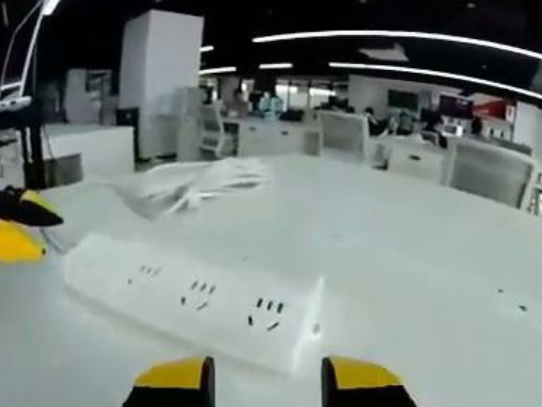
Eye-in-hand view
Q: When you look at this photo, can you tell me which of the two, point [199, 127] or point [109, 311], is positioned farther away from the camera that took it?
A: Point [199, 127].
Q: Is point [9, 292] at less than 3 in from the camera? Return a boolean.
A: False
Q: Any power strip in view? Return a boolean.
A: True
